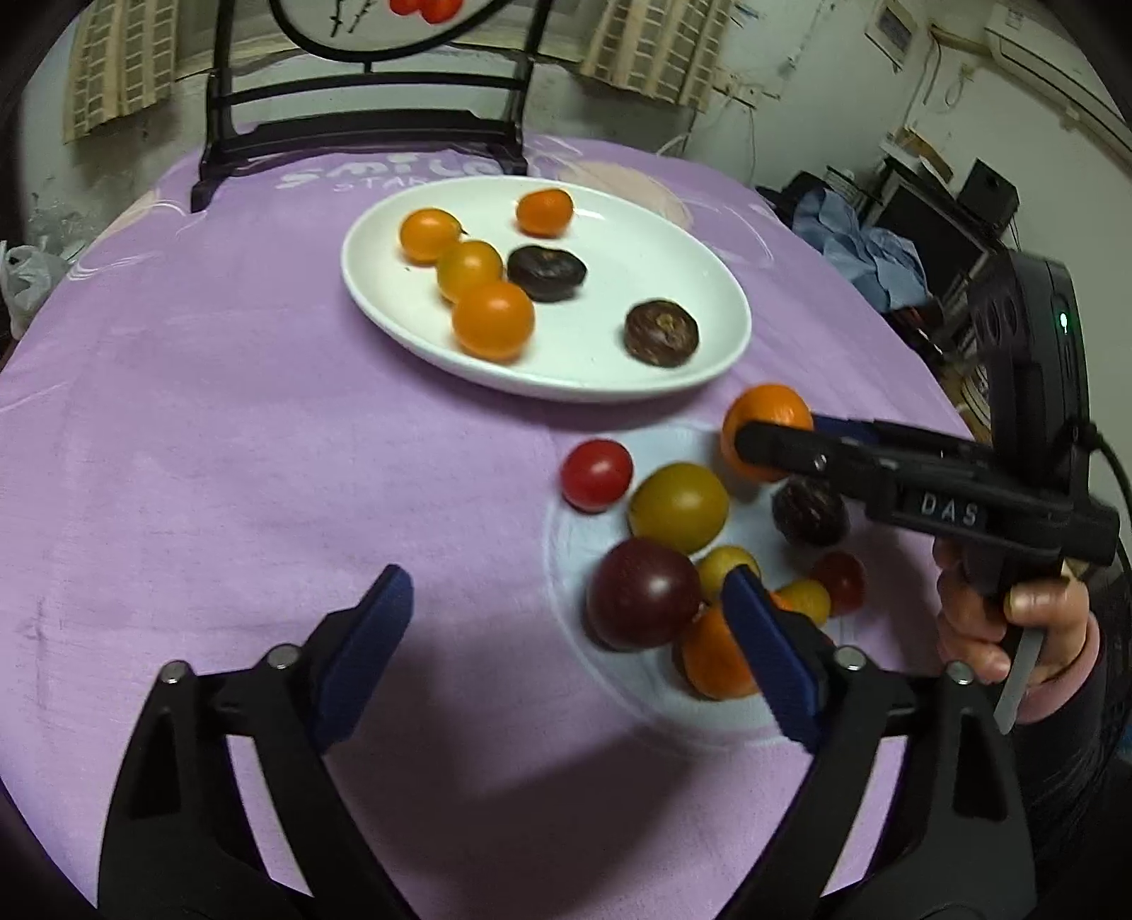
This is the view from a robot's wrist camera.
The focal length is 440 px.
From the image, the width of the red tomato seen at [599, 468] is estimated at 3 cm.
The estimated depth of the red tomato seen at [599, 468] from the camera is 17 cm.
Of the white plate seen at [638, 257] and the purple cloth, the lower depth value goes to the purple cloth.
